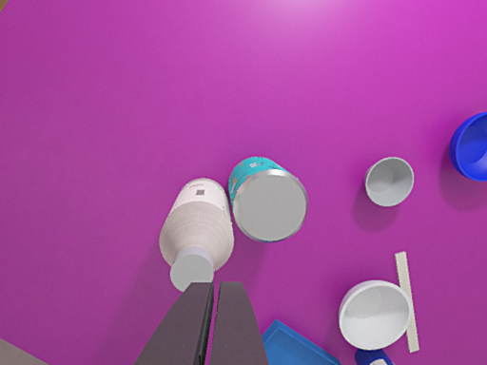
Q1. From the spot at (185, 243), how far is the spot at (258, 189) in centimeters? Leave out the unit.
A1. 8.7

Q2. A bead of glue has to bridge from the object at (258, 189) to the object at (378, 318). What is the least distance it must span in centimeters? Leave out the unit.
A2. 15.3

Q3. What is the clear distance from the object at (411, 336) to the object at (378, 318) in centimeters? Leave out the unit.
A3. 2.2

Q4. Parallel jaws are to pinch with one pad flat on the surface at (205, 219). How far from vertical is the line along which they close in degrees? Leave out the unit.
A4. 62

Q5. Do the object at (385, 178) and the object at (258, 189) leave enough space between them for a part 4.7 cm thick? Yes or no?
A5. Yes.

